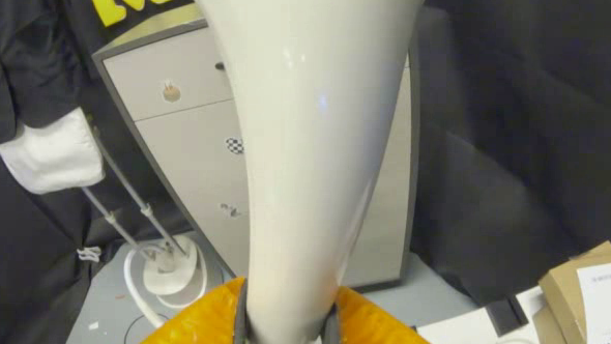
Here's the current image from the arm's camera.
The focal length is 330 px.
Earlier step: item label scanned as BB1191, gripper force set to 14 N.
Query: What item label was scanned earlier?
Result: The scanned item label was BB1191.
Query: Work out how far point <500, 331> is from the stand at pixel <171, 271>.
Result: 105.8 cm.
Query: In this picture, how far from the camera is the stand at pixel <171, 271>?
Result: 109.1 cm.
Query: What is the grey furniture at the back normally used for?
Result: Storing things
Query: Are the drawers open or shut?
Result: Shut
Query: I need to know which of point <159, 267> and point <503, 21> is farther from the camera.
Result: Point <159, 267>.
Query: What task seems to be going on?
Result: Gripping a glossy white object
